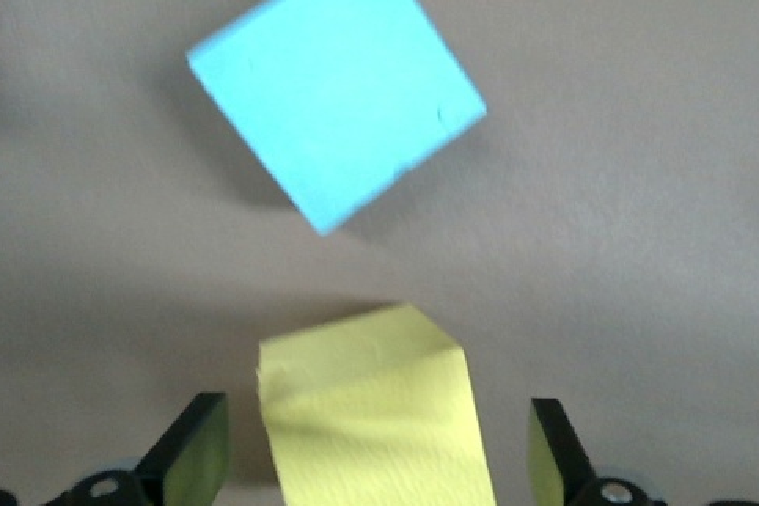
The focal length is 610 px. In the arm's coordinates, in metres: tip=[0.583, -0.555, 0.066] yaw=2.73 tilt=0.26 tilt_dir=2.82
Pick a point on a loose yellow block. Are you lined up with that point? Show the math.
Loose yellow block: at (381, 450)
Spot straight below the gripper: (371, 421)
Error right in the picture ≈ 0.003 m
Error up in the picture ≈ -0.009 m
Picture right, in the arm's axes = (cos(yaw), sin(yaw)) = (cos(2.73), sin(2.73)) = (-0.916, 0.400)
Picture up, in the arm's axes = (-sin(yaw), cos(yaw)) = (-0.400, -0.916)
Move = error right × picture right + error up × picture up = 0.003 × (-0.916, 0.400) + (-0.009) × (-0.400, -0.916) = (0.001, 0.009) m
New position = tip + move = (0.583, -0.555) + (0.001, 0.009) = (0.584, -0.546) m
Distance to move = √(0.001² + 0.009²) = 0.009 m
Lined up (within 0.02 m)? 0.009 < 0.02, so yes
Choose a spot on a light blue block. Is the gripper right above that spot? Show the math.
Light blue block: at (338, 82)
Spot straight below the gripper: (371, 421)
Error right in the picture ≈ -0.007 m
Error up in the picture ≈ 0.096 m
Picture right, in the arm's axes = (cos(yaw), sin(yaw)) = (cos(2.73), sin(2.73)) = (-0.916, 0.400)
Picture up, in the arm's axes = (-sin(yaw), cos(yaw)) = (-0.400, -0.916)
Move = error right × picture right + error up × picture up = -0.007 × (-0.916, 0.400) + 0.096 × (-0.400, -0.916) = (-0.032, -0.091) m
New position = tip + move = (0.583, -0.555) + (-0.032, -0.091) = (0.551, -0.646) m
Distance to move = √((-0.032)² + (-0.091)²) = 0.096 m
Lined up (within 0.02 m)? 0.096 ≥ 0.02, so no
